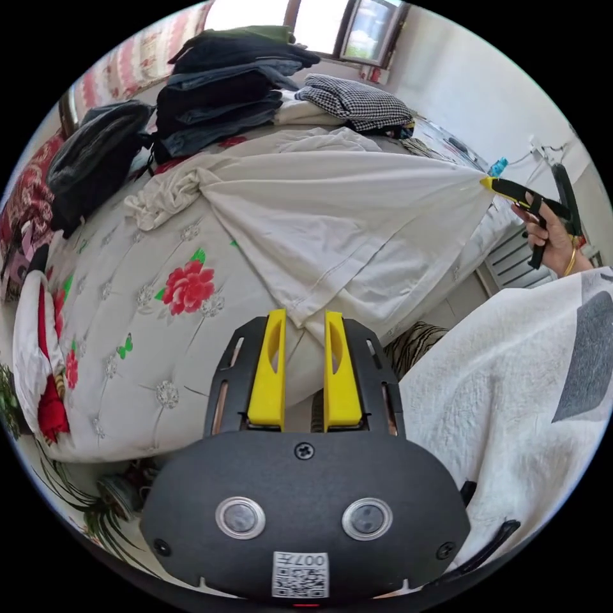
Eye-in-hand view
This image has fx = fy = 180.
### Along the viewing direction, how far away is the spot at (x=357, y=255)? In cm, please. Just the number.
23.9

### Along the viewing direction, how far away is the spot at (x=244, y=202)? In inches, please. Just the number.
10.0

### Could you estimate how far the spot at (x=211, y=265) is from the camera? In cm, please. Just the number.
22.3

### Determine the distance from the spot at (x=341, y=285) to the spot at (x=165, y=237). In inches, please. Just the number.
11.7

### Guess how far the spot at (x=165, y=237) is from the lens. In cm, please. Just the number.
23.2

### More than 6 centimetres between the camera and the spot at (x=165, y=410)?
yep

